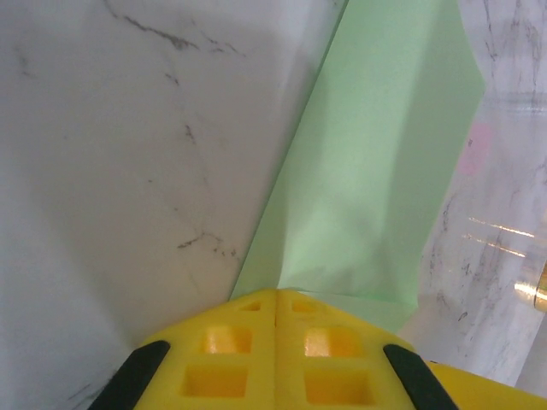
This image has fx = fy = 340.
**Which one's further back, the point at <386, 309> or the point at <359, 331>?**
point at <386, 309>

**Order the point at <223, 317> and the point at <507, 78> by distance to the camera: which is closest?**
point at <223, 317>

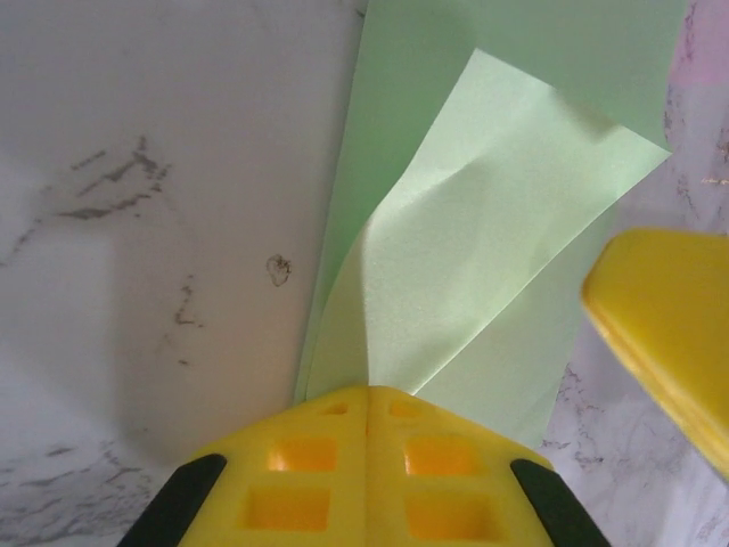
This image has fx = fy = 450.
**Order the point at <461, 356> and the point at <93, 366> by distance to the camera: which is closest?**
point at <93, 366>

